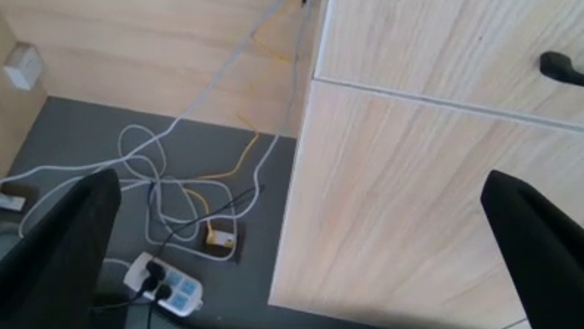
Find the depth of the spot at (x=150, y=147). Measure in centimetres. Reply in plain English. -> The spot at (x=150, y=147) sits about 110.4 centimeters away.
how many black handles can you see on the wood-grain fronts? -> Just one
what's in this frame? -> A view down at a dark floor with tangled cables and a power strip next to a light wood-grain cabinet, with dark gripper fingers at the edges.
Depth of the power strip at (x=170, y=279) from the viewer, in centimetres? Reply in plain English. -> Somewhere near 95.7 centimeters.
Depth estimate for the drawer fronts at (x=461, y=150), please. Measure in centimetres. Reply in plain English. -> The depth is 44.5 centimeters.
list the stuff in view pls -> White, yellow and black cables, a power strip with black plugs, small outlet-like boxes, a wood-grain cabinet with a black handle, and two dark gripper fingers.
